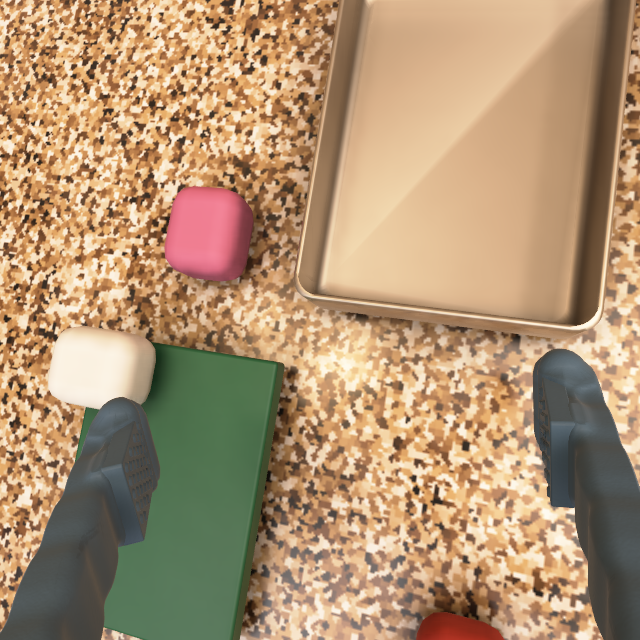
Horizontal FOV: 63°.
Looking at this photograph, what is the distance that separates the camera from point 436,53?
10.64 inches

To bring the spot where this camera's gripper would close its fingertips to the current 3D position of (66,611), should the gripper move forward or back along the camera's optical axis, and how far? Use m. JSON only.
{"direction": "back", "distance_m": 0.075}

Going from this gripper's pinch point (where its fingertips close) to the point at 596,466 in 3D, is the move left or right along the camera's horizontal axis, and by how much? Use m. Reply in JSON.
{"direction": "right", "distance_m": 0.054}

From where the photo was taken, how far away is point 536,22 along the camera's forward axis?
0.260 metres

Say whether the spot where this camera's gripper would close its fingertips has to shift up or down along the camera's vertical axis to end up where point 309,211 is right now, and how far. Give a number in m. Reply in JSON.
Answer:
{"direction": "up", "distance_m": 0.082}

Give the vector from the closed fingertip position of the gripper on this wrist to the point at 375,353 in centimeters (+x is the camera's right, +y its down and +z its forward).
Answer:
(2.2, -1.5, 8.8)

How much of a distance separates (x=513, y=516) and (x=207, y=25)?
0.316 m

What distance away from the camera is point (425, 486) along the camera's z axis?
24.8 cm

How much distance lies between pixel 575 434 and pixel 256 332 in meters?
0.181

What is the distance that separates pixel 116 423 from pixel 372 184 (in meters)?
0.174

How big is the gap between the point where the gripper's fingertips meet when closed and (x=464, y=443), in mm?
99

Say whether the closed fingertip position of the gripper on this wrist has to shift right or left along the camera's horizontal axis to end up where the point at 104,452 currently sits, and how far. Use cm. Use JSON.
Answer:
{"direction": "left", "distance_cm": 6.6}

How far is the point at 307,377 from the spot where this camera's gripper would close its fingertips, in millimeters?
95

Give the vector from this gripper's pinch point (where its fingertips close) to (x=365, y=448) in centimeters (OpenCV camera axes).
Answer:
(1.7, 3.1, 8.3)

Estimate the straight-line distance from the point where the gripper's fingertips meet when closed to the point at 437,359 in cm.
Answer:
9.7

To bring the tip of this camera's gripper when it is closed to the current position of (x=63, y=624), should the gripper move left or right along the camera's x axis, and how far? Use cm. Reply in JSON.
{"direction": "left", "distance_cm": 5.3}

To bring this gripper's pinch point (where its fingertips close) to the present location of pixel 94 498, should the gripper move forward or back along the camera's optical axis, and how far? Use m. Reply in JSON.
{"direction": "back", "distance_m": 0.045}

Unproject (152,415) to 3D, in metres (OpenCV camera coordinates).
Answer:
(-0.084, 0.048, 0.260)

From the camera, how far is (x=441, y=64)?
0.882ft

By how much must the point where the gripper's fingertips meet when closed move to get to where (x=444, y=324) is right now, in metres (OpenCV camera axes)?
(0.054, -0.030, 0.075)
